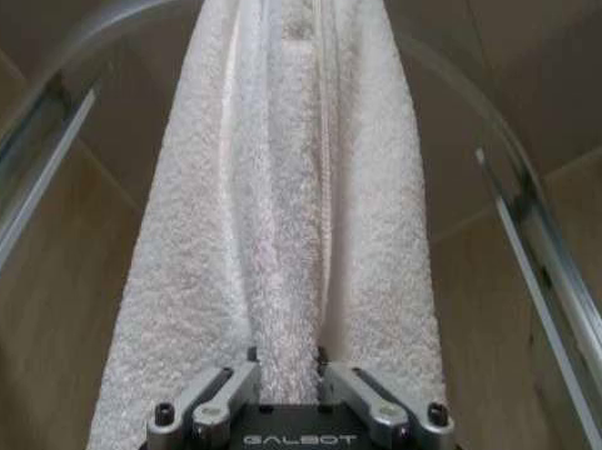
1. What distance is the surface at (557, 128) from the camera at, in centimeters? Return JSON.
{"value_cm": 97.3}
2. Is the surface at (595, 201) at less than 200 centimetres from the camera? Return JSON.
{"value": true}
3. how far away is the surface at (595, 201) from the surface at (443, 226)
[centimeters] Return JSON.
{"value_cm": 31.7}
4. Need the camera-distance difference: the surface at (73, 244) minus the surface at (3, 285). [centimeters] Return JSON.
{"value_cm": 16.2}
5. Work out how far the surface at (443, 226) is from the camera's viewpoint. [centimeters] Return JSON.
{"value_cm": 110.8}
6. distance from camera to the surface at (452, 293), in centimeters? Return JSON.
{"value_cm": 105.1}
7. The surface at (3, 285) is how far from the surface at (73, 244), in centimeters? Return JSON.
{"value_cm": 17.7}
